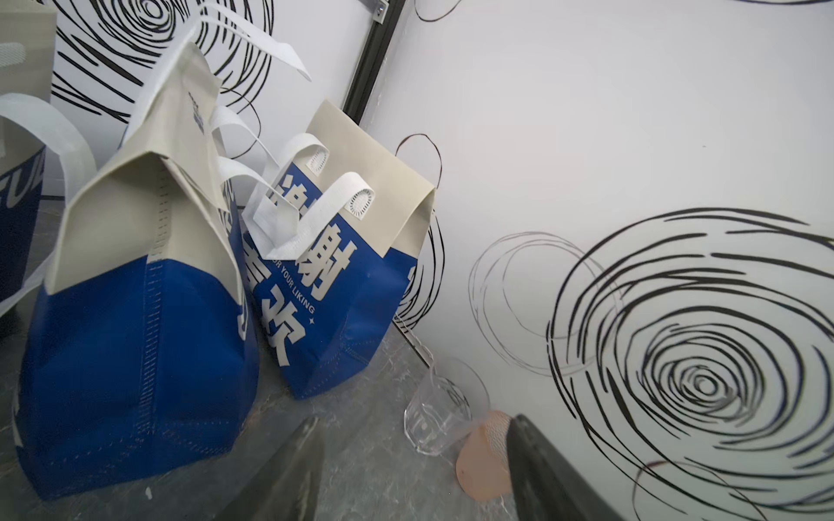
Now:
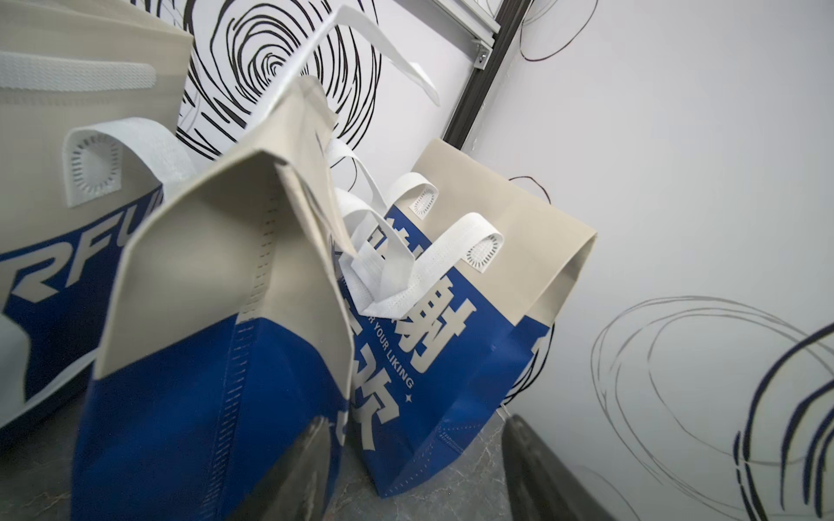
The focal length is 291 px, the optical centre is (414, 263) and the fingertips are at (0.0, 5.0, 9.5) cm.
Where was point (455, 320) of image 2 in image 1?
[342, 257]
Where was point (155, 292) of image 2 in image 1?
[86, 238]
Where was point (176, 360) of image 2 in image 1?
[105, 287]
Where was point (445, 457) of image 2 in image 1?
[352, 367]
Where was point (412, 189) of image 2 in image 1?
[305, 149]
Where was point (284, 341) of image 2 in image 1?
[189, 274]
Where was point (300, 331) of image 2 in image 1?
[202, 267]
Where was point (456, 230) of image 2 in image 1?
[337, 186]
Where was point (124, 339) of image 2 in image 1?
[68, 268]
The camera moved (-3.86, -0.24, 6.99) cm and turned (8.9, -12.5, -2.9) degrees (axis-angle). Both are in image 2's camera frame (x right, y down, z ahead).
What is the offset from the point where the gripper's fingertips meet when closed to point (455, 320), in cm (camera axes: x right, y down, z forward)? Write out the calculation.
Match in image 1: (342, 257)
Lens distortion: small
Corrected for the turn = (342, 257) rotated by (-8.9, 12.5, 2.9) degrees = (406, 300)
Disparity in x = 406 - 455 = -49 px
Pixels from centre = 406 - 414 = -8 px
Depth = (focal length × move right - pixels from centre × move ahead) / disparity = (291 × (-3.86) - (-8) × 6.99) / (-49) = (-1123.26 - (-55.92)) / (-49) = -1067.34 / (-49) = 21.8 cm
Right of the camera ≈ 3.0 cm
Down from the camera ≈ 4.0 cm
Offset = (right, down, depth) - fingertips = (3.0, 4.0, 21.8) - (0.0, 5.0, 9.5) = (3.0, -1.0, 12.3) cm
Between the fingers? no
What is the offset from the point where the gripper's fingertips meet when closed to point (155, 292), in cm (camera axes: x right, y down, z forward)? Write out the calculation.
Match in image 1: (86, 238)
Lens distortion: small
Corrected for the turn = (86, 238) rotated by (-8.9, 12.5, 2.9) degrees = (204, 272)
Disparity in x = 204 - 155 = 49 px
Pixels from centre = 204 - 414 = -210 px
Depth = (focal length × move right - pixels from centre × move ahead) / disparity = (291 × (-3.86) - (-210) × 6.99) / 49 = (-1123.26 - (-1467.9)) / 49 = 344.64 / 49 = 7.0 cm
Right of the camera = (x - centre x) × depth / focal length = (155 - 414) × 7.0 / 291 = -6.2 cm
Down from the camera = (y - centre y) × depth / focal length = (292 - 263) × 7.0 / 291 = 0.7 cm
Offset = (right, down, depth) - fingertips = (-6.2, 0.7, 7.0) - (0.0, 5.0, 9.5) = (-6.2, -4.3, -2.5) cm
Between the fingers? no
